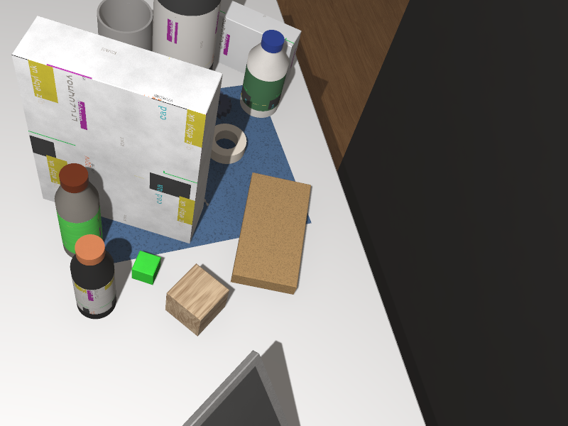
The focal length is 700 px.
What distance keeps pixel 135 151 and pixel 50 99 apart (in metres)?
0.101

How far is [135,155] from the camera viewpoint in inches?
30.12

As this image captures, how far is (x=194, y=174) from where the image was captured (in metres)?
0.768

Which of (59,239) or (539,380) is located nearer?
(59,239)

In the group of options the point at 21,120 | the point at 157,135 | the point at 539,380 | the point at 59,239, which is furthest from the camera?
the point at 539,380

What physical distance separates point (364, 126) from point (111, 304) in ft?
3.286

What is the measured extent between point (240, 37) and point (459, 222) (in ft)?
1.873

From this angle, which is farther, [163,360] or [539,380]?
[539,380]

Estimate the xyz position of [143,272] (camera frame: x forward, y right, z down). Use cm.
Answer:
(84.0, -16.9, 7.1)

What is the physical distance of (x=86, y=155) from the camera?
790 millimetres

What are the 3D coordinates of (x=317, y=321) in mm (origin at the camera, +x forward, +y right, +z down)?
(876, 42, 135)

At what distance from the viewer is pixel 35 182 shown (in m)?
0.907

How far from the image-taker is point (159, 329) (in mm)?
835

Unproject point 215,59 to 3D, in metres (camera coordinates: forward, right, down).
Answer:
(1.066, -0.104, -0.234)

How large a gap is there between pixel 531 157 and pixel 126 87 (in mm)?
676

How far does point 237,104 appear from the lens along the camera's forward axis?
1.032 m

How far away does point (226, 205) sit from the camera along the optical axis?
3.082ft

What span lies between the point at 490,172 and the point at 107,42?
734 mm

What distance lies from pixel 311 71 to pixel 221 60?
1.097 metres

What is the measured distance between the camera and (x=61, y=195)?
2.501 feet

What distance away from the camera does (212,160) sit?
974 mm

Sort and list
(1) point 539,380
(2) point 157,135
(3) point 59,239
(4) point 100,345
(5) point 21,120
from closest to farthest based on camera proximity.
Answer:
(2) point 157,135, (4) point 100,345, (3) point 59,239, (5) point 21,120, (1) point 539,380
